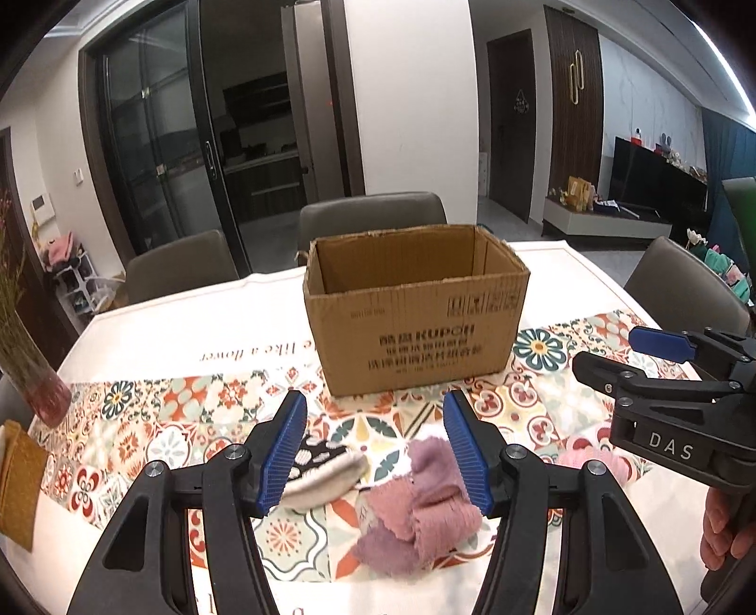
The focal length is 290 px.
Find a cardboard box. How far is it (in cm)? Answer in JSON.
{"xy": [418, 306], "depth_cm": 27.8}
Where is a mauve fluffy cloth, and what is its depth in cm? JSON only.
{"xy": [424, 513], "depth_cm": 20.4}
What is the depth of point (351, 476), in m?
0.27
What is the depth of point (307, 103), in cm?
118.3
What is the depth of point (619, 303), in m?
0.45
